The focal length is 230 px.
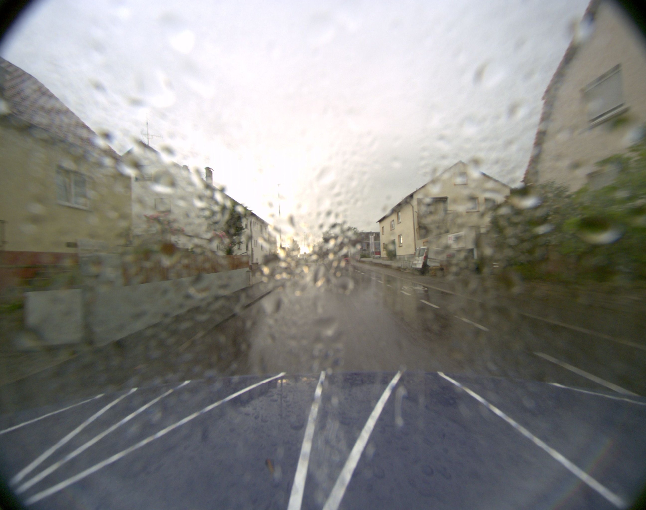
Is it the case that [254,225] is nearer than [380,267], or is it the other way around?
[380,267]

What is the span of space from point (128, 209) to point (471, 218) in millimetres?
26299

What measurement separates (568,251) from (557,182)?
13.3ft

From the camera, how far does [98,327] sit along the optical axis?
156 inches

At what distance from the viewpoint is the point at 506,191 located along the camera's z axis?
73.4 feet

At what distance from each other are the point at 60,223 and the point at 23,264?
5.28 ft

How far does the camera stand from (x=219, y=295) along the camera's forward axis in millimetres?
8446

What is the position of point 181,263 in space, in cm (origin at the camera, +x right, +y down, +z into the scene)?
(-399, 18, 634)

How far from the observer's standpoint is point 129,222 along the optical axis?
10093 mm

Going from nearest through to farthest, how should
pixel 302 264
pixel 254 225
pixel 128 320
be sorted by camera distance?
pixel 128 320 < pixel 254 225 < pixel 302 264

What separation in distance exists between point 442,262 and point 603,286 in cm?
767

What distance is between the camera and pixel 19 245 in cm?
648

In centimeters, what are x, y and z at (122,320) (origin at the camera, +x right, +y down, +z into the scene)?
(-395, 123, 445)

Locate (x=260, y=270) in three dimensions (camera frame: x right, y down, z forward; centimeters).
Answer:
(-561, 113, 1991)

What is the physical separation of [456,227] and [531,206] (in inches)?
634

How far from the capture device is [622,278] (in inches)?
261

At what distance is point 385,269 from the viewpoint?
21791 mm

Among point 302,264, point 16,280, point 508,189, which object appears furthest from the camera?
point 302,264

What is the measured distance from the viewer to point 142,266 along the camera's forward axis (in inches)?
198

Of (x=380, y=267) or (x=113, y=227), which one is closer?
(x=113, y=227)

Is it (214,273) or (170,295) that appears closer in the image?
(170,295)

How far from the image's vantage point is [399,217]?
2797 centimetres

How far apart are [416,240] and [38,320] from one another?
76.9 feet
